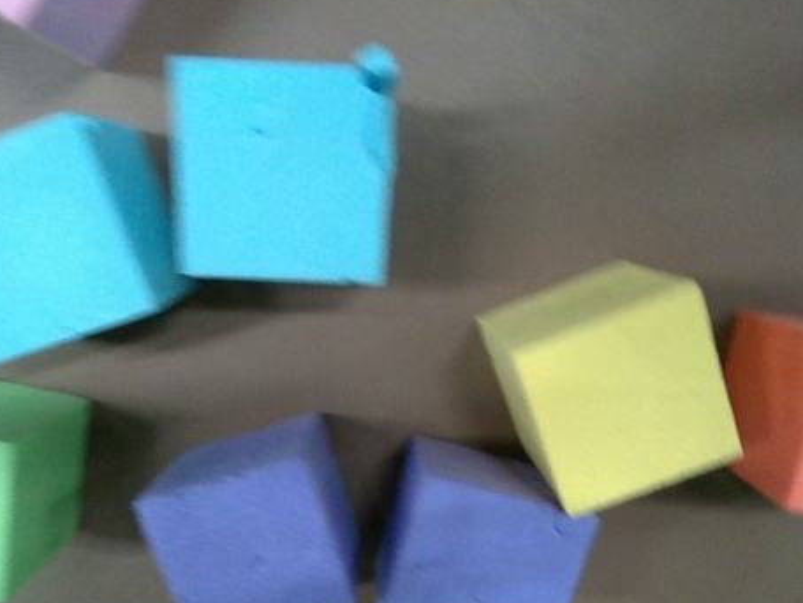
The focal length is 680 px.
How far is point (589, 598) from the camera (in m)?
0.304
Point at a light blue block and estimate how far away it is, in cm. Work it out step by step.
Pixel: (282, 145)
Edge pixels: (283, 61), (294, 282)
Apparent span = √((294 − 283)² + (282 − 61)²) = 221 px
Physical span ≈ 5.9 cm
Depth = focal length × physical span / apparent span = 680 × 5.9 / 221 = 18.2 cm
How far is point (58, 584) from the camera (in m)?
0.294
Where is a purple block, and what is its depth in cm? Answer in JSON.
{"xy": [247, 521], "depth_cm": 22.3}
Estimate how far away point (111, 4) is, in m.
0.217
